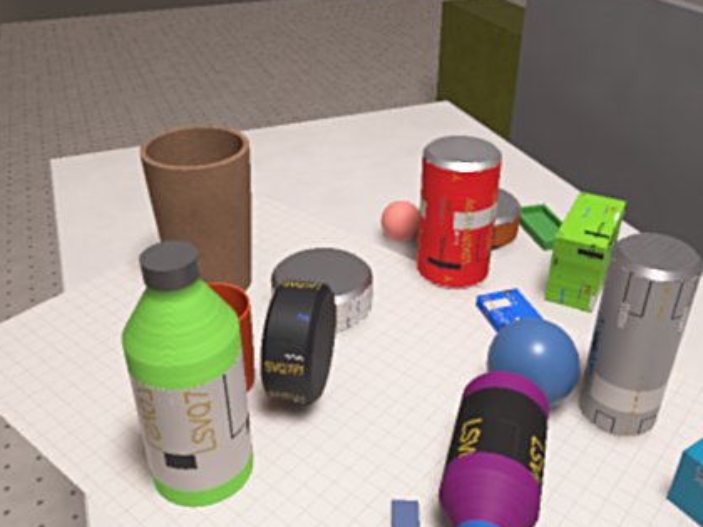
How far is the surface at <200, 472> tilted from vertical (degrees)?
0

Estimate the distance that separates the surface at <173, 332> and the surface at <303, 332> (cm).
10.6

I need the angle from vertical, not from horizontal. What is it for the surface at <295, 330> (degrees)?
49

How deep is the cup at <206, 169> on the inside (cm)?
12.8

